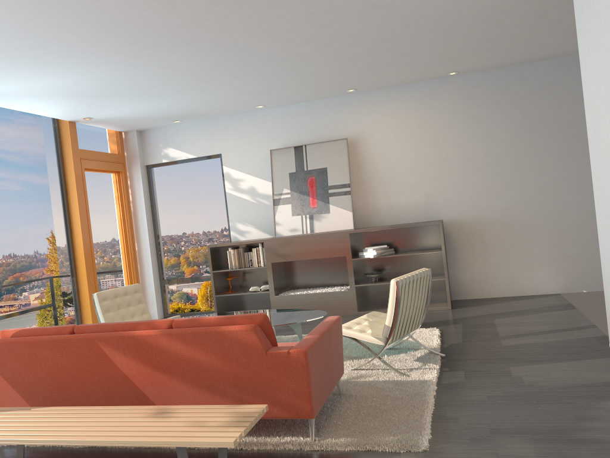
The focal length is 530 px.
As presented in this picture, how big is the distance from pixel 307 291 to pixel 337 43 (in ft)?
11.4

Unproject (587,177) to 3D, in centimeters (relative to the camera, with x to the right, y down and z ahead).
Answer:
(374, -62, 700)

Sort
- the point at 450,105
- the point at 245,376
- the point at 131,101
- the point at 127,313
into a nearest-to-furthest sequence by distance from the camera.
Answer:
the point at 245,376
the point at 127,313
the point at 131,101
the point at 450,105

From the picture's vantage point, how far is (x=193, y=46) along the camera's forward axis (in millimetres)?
5023

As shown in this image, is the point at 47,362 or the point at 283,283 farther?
the point at 283,283

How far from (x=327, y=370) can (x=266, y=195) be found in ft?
16.2

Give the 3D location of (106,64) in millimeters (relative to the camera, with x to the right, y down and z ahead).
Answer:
(-1976, -1593, 5255)

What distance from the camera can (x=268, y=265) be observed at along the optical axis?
7568 mm

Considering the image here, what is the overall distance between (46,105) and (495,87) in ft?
19.3

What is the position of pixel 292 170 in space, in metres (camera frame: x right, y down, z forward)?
(-0.19, -0.81, 7.92)

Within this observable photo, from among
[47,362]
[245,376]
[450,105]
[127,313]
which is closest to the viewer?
[245,376]

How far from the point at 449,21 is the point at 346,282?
3604 mm

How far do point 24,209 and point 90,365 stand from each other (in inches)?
162

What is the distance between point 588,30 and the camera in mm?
3547

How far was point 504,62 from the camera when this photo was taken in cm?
697

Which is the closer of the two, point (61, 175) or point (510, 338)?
point (510, 338)

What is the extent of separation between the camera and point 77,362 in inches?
140

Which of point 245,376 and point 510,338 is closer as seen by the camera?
point 245,376

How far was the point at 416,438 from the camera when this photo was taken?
3.12 m

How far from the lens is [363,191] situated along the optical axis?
7.83 m

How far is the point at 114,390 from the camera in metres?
3.54

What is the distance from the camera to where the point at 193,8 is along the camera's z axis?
13.7ft

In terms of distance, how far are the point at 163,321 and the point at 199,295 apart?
5391mm
